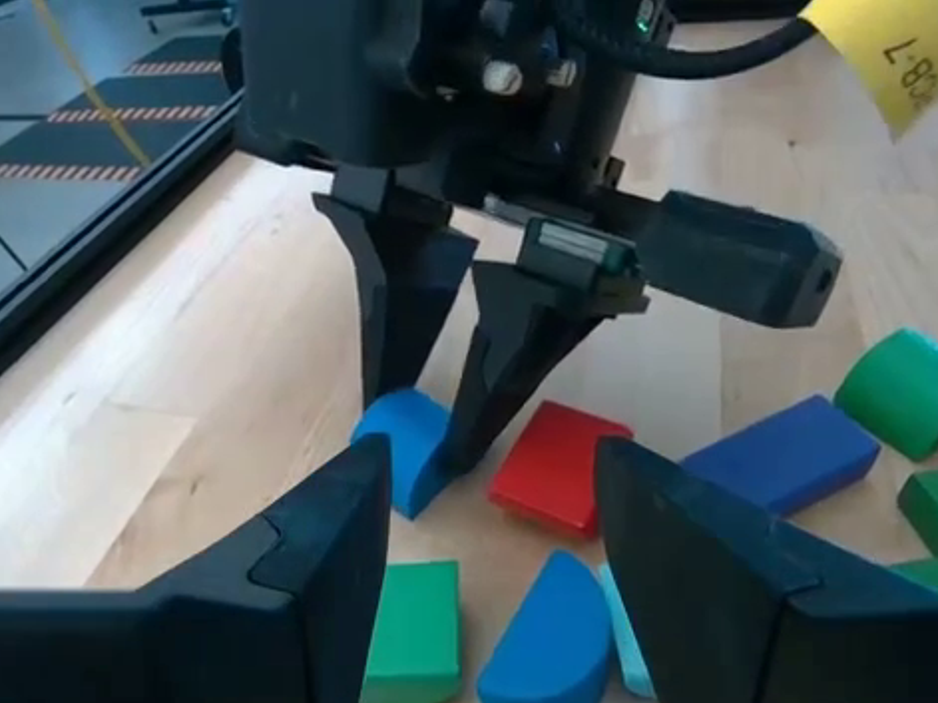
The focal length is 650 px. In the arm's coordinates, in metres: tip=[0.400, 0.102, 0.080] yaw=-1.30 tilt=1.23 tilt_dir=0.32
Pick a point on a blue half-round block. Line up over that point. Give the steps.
Blue half-round block: at (405, 415)
Where the gripper would land: (517, 636)
Gap right in the image ≈ -0.029 m
Gap up in the image ≈ 0.076 m
Image right, in the arm's axes = (cos(yaw), sin(yaw)) = (cos(-1.30), sin(-1.30)) = (0.267, -0.964)
Image up, in the arm's axes = (-sin(yaw), cos(yaw)) = (0.964, 0.267)
Move = gap right × image right + gap up × image up = -0.029 × (0.267, -0.964) + 0.076 × (0.964, 0.267) = (0.066, 0.048) m
Target = tip + move = (0.400, 0.102) + (0.066, 0.048) = (0.466, 0.150) m
Length of the move = √(0.066² + 0.048²) = 0.082 m
Lined up before the move (within 0.02 m)? 0.082 ≥ 0.02, so no
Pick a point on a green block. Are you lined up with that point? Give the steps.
Green block: at (911, 393)
Where the gripper would land: (517, 636)
Gap right in the image ≈ 0.124 m
Gap up in the image ≈ 0.068 m
Image right, in the arm's axes = (cos(yaw), sin(yaw)) = (cos(-1.30), sin(-1.30)) = (0.267, -0.964)
Image up, in the arm's axes = (-sin(yaw), cos(yaw)) = (0.964, 0.267)
Move = gap right × image right + gap up × image up = 0.124 × (0.267, -0.964) + 0.068 × (0.964, 0.267) = (0.099, -0.101) m
Target = tip + move = (0.400, 0.102) + (0.099, -0.101) = (0.499, 0.001) m
Length of the move = √(0.099² + (-0.101)²) = 0.141 m
Lined up (within 0.02 m)? 0.141 ≥ 0.02, so no
